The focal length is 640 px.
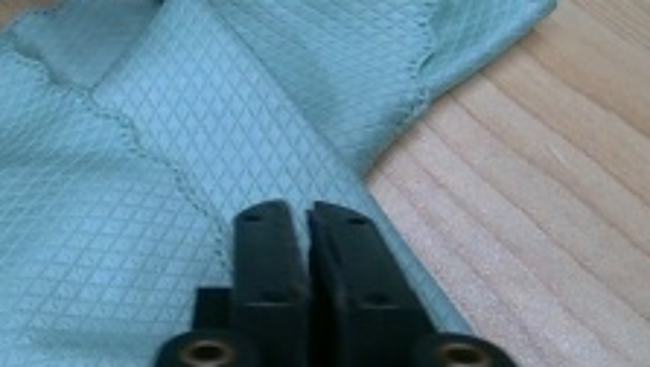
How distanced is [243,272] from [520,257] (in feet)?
0.215

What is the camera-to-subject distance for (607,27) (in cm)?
15.5

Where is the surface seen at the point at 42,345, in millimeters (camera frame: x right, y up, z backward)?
(-43, -24, -89)

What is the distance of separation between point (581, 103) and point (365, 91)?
0.049 m

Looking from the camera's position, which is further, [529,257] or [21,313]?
[529,257]

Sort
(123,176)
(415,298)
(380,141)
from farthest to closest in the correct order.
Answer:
(380,141) > (123,176) > (415,298)

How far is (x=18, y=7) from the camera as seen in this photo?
0.156 metres

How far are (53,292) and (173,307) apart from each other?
0.019 m

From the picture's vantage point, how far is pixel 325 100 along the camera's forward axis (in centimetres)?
12.5

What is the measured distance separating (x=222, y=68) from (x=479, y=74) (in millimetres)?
57

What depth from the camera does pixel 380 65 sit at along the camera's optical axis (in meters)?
0.131

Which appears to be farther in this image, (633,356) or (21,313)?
(633,356)

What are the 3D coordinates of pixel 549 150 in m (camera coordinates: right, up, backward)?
(0.045, 0.007, -0.138)

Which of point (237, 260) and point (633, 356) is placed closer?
point (237, 260)

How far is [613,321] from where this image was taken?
0.119 meters

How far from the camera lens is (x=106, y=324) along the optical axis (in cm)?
9.4

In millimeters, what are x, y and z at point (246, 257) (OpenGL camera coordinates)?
(-11, -10, -83)

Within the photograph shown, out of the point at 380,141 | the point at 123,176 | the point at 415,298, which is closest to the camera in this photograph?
the point at 415,298

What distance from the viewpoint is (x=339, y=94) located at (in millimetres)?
127

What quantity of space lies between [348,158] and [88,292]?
0.167 feet

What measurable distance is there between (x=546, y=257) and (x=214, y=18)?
78mm

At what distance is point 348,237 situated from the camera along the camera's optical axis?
90mm

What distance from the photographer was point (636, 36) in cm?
15.4
